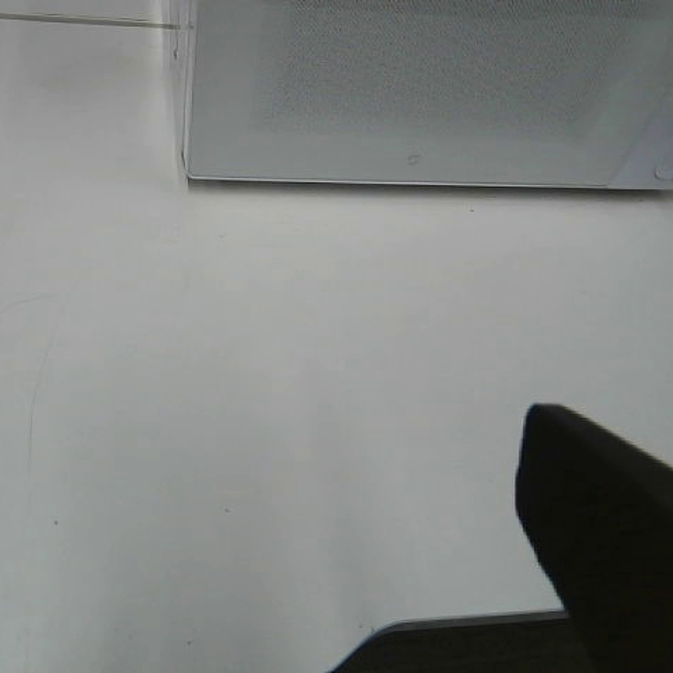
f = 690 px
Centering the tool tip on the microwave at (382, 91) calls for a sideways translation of 3.8 inches right.
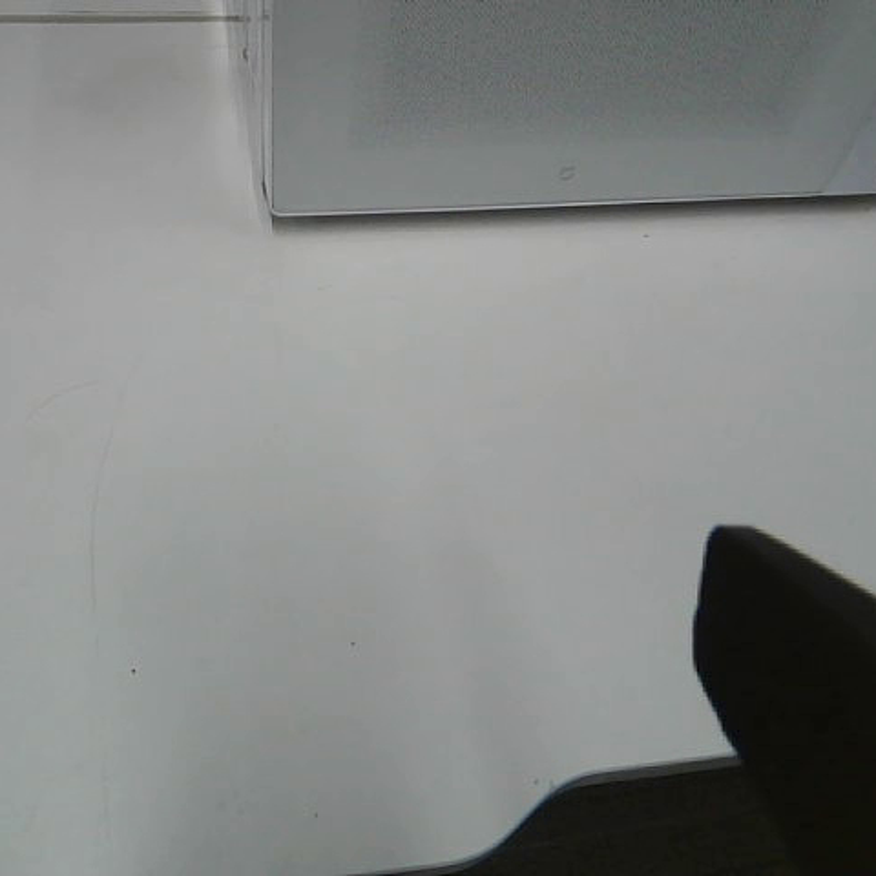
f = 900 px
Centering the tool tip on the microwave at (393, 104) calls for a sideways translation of 1.3 inches right.
